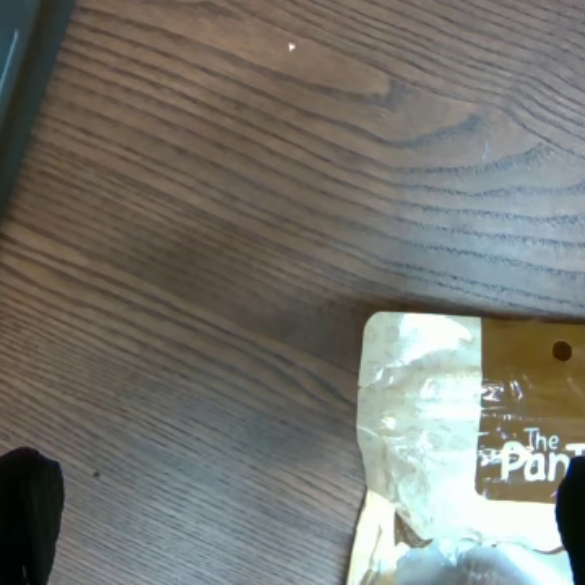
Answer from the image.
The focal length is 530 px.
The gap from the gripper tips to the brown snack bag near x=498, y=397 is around 12 cm.
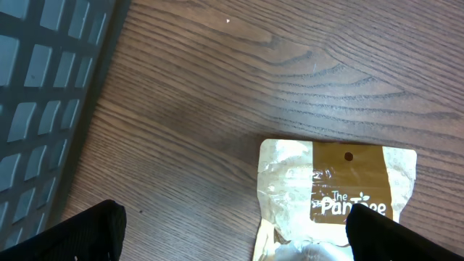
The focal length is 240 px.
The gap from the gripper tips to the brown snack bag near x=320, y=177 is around 12 cm.
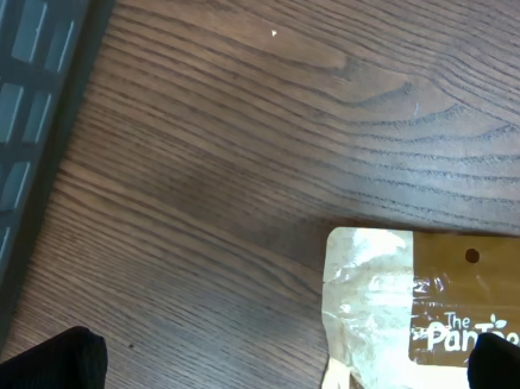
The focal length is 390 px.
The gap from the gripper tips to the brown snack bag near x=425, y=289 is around 12 cm.
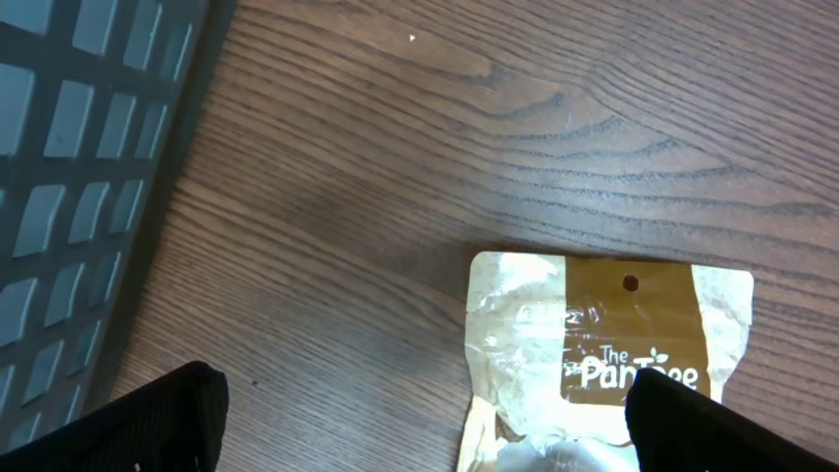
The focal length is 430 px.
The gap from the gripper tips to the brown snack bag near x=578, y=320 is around 12 cm.
